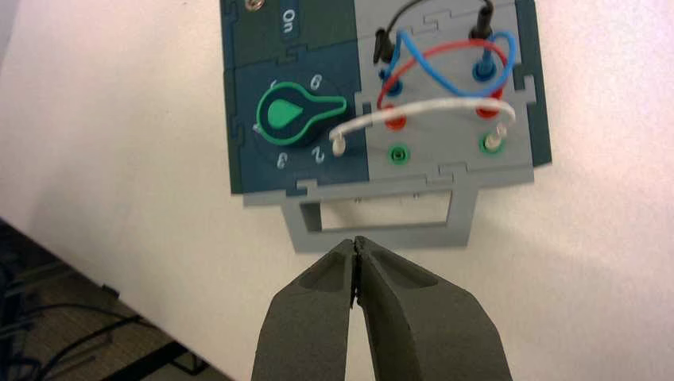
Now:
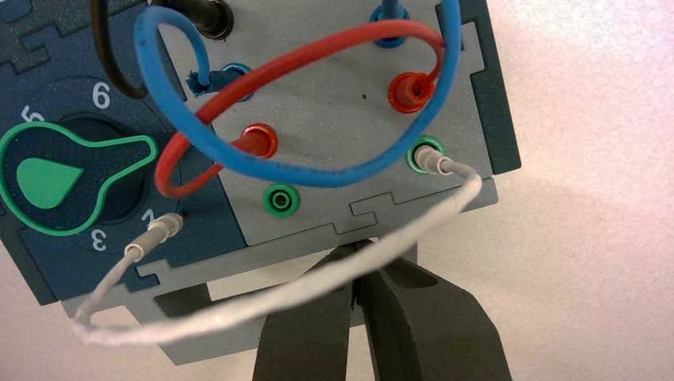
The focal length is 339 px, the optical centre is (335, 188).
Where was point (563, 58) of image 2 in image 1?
[652, 58]
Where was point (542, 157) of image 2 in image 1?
[640, 132]
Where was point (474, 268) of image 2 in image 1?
[582, 224]
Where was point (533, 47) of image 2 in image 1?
[626, 52]
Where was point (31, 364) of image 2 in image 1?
[202, 287]
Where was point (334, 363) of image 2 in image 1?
on the gripper
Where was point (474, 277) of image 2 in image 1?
[582, 232]
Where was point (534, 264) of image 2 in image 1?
[640, 224]
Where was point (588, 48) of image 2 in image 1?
out of view
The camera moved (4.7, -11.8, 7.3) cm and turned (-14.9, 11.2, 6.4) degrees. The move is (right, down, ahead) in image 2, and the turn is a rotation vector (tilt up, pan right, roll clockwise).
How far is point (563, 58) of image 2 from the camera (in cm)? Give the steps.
In image 1: (652, 58)
Lens distortion: small
With the camera's turn undone = (652, 58) rotated by (14.9, -11.2, -6.4) degrees = (561, -59)
Parallax in y = -59 - 58 = -117 px
Pixels from centre = -59 - 188 = -247 px
Depth = (focal length * move down - pixels from centre * move ahead) / parallax = (339 * (-11.8) - (-247) * 7.3) / (-117) = (-4000.2 - (-1803.1)) / (-117) = -2197.1 / (-117) = 18.8 cm
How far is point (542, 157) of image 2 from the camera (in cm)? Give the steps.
In image 1: (640, 132)
Lens distortion: small
With the camera's turn undone = (640, 132) rotated by (14.9, -11.2, -6.4) degrees = (545, 21)
Parallax in y = 21 - 157 = -136 px
Pixels from centre = 21 - 188 = -167 px
Depth = (focal length * move down - pixels from centre * move ahead) / parallax = (339 * (-11.8) - (-167) * 7.3) / (-136) = (-4000.2 - (-1219.1)) / (-136) = -2781.1 / (-136) = 20.4 cm
